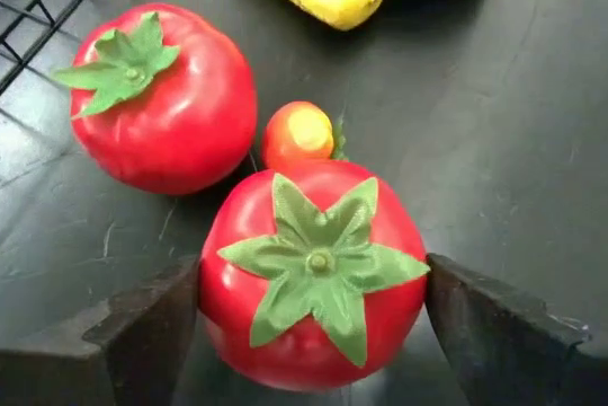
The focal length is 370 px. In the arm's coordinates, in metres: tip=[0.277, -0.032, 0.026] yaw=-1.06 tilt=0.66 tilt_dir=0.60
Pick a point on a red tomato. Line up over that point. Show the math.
Red tomato: at (307, 274)
Where the gripper would land: (312, 270)
Gap right in the image ≈ -0.002 m
Gap up in the image ≈ -0.003 m
Image right, in the arm's axes = (cos(yaw), sin(yaw)) = (cos(-1.06), sin(-1.06)) = (0.489, -0.872)
Image up, in the arm's axes = (-sin(yaw), cos(yaw)) = (0.872, 0.489)
Move = gap right × image right + gap up × image up = -0.002 × (0.489, -0.872) + (-0.003) × (0.872, 0.489) = (-0.004, 0.000) m
Target = tip + move = (0.277, -0.032) + (-0.004, 0.000) = (0.273, -0.032) m
Length of the move = √((-0.004)² + 0.000²) = 0.004 m
Lined up before moving (within 0.02 m)? 0.004 < 0.02, so yes
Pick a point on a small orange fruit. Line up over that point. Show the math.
Small orange fruit: at (295, 132)
Where the gripper would land: (312, 270)
Gap right in the image ≈ -0.005 m
Gap up in the image ≈ 0.049 m
Image right, in the arm's axes = (cos(yaw), sin(yaw)) = (cos(-1.06), sin(-1.06)) = (0.489, -0.872)
Image up, in the arm's axes = (-sin(yaw), cos(yaw)) = (0.872, 0.489)
Move = gap right × image right + gap up × image up = -0.005 × (0.489, -0.872) + 0.049 × (0.872, 0.489) = (0.040, 0.028) m
Target = tip + move = (0.277, -0.032) + (0.040, 0.028) = (0.317, -0.004) m
Length of the move = √(0.040² + 0.028²) = 0.049 m
Lined up before moving (within 0.02 m)? 0.049 ≥ 0.02, so no
